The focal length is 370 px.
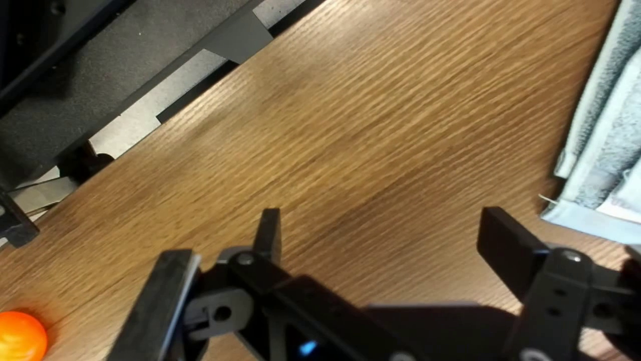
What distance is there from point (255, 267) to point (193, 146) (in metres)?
0.13

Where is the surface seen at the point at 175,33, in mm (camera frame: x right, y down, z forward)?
(-80, -82, 203)

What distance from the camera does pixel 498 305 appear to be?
0.791 ft

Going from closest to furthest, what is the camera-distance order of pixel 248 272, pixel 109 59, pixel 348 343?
pixel 348 343 → pixel 248 272 → pixel 109 59

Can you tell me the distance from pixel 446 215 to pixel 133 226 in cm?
19.5

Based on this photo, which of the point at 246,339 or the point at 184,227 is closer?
the point at 246,339

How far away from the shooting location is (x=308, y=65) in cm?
20.9

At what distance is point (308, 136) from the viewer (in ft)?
0.71

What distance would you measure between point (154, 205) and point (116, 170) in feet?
0.10

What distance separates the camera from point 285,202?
227mm

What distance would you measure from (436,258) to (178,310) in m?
0.18

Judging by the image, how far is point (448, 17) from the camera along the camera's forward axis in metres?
0.20

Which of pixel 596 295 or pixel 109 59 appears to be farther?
pixel 109 59

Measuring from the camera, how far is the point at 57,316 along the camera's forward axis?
0.791 feet

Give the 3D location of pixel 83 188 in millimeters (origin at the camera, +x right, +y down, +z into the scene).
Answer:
(-144, 4, 224)

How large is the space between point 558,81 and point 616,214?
8.5 cm

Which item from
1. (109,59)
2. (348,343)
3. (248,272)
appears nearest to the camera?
(348,343)

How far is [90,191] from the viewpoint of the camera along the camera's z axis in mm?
225

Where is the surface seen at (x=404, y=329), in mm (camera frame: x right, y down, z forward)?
(19, 34, 85)

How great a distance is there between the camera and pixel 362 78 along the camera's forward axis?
0.691 ft

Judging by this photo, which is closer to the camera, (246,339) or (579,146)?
(246,339)

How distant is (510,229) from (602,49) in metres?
0.14

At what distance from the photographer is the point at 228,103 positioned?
0.703 feet
